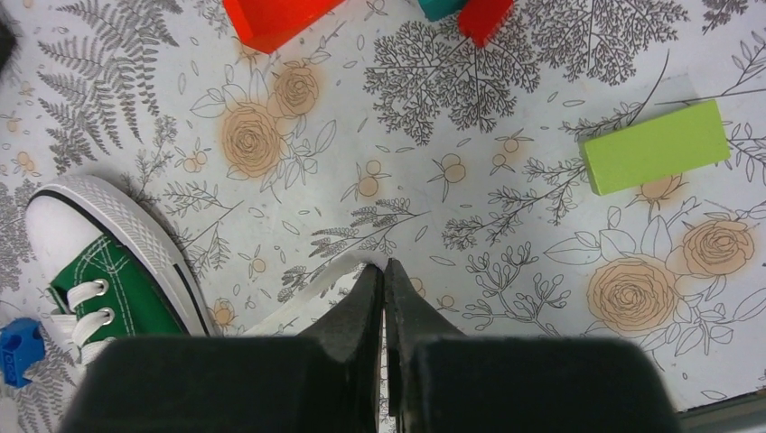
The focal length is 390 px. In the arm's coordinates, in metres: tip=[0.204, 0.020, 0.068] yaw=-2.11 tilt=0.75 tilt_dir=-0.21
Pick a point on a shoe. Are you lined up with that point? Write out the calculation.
Shoe: pixel (126, 293)
Going straight down, the gripper lands at: (420, 234)
Error right in the picture ≈ -0.166 m
Error up in the picture ≈ -0.038 m
Picture right, in the arm's axes = (cos(yaw), sin(yaw)) = (cos(-2.11), sin(-2.11)) = (-0.513, -0.858)
Picture up, in the arm's axes = (-sin(yaw), cos(yaw)) = (0.858, -0.513)
Move = error right × picture right + error up × picture up = -0.166 × (-0.513, -0.858) + (-0.038) × (0.858, -0.513) = (0.053, 0.162) m
New position = tip + move = (0.204, 0.020) + (0.053, 0.162) = (0.257, 0.182) m
Length of the move = √(0.053² + 0.162²) = 0.170 m
Lined up (within 0.02 m)? 0.170 ≥ 0.02, so no
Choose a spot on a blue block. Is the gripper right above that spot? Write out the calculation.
Blue block: pixel (23, 346)
Going straight down, the gripper lands at: (420, 234)
Error right in the picture ≈ -0.311 m
Error up in the picture ≈ -0.105 m
Picture right, in the arm's axes = (cos(yaw), sin(yaw)) = (cos(-2.11), sin(-2.11)) = (-0.513, -0.858)
Picture up, in the arm's axes = (-sin(yaw), cos(yaw)) = (0.858, -0.513)
Move = error right × picture right + error up × picture up = -0.311 × (-0.513, -0.858) + (-0.105) × (0.858, -0.513) = (0.069, 0.321) m
New position = tip + move = (0.204, 0.020) + (0.069, 0.321) = (0.273, 0.341) m
Length of the move = √(0.069² + 0.321²) = 0.328 m
Lined up (within 0.02 m)? 0.328 ≥ 0.02, so no
